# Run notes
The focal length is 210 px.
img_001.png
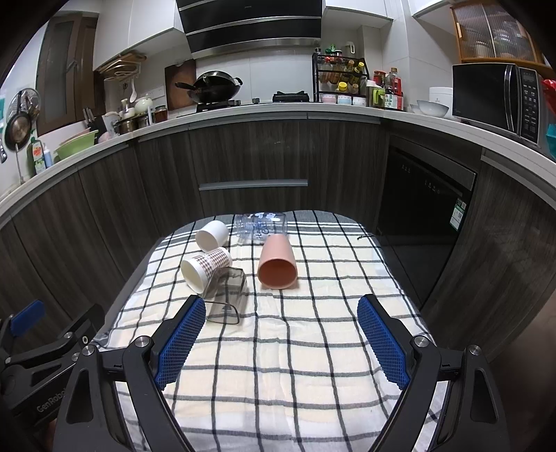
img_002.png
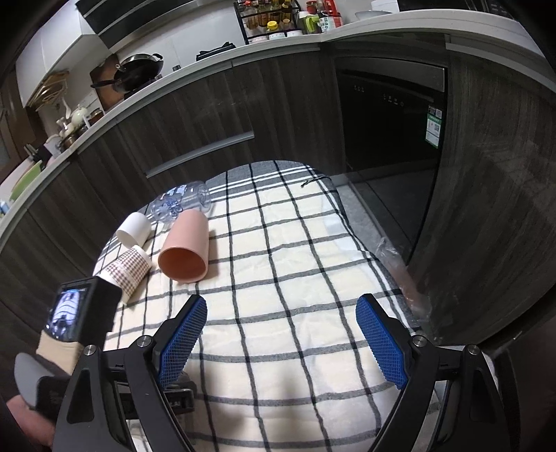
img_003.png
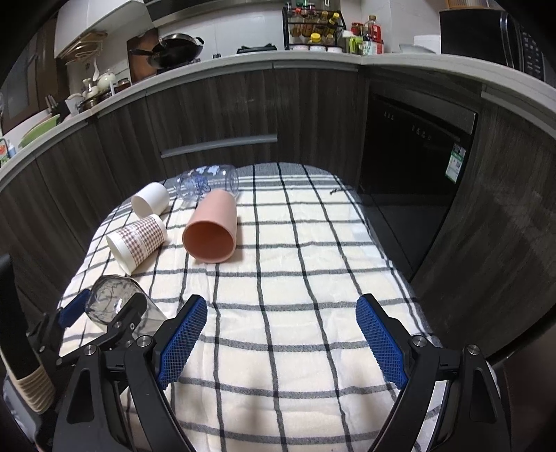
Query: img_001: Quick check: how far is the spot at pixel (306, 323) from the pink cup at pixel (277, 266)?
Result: The 3D distance between the spot at pixel (306, 323) and the pink cup at pixel (277, 266) comes to 0.137 m.
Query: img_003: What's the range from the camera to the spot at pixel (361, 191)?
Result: The photo places the spot at pixel (361, 191) at a depth of 1.007 m.
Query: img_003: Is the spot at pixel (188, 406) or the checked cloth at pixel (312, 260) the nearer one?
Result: Looking at the spot at pixel (188, 406) and the checked cloth at pixel (312, 260), what sits nearer the lens is the spot at pixel (188, 406).
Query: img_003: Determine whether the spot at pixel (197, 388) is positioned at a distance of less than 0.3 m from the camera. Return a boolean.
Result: True
